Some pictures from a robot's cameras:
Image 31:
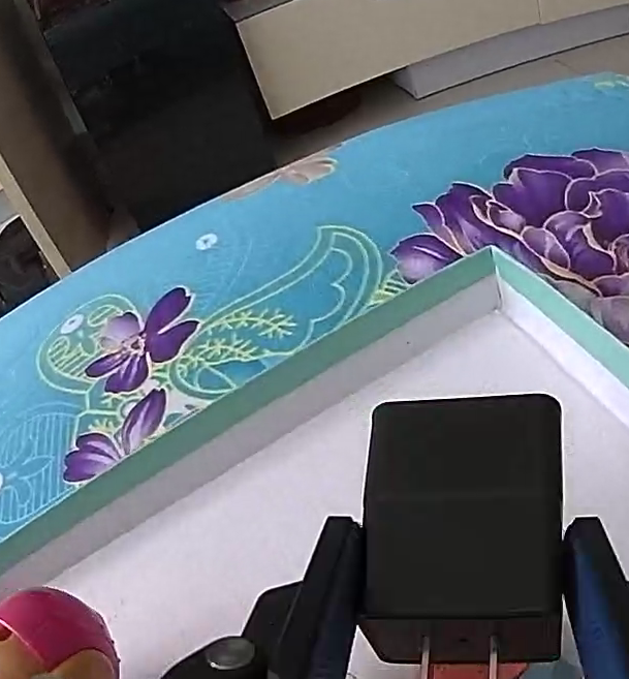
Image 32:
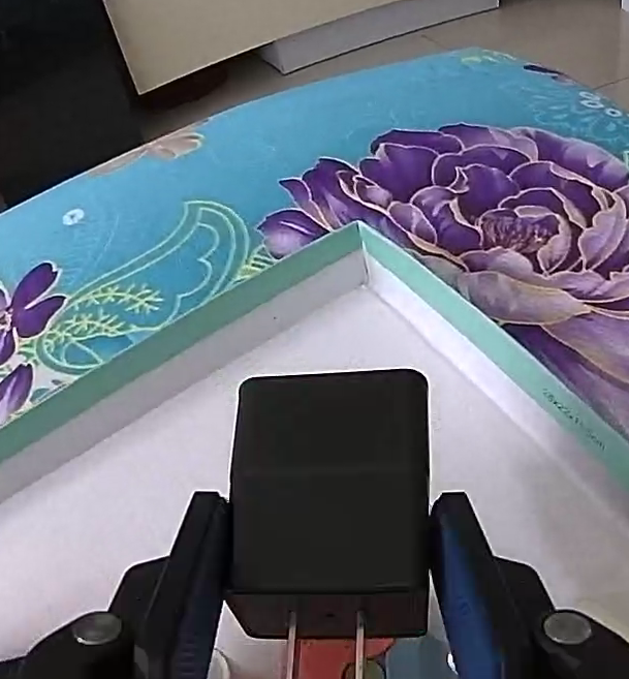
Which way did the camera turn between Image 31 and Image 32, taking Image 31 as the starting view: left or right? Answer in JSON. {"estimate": "right"}
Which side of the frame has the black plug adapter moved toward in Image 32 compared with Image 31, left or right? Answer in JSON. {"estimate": "left"}
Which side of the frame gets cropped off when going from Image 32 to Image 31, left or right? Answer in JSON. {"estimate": "right"}
